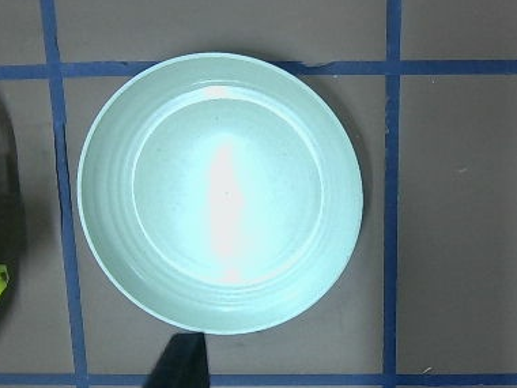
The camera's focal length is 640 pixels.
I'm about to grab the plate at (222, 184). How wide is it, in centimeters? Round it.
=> Around 19 cm
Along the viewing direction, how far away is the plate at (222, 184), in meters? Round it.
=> Around 0.45 m
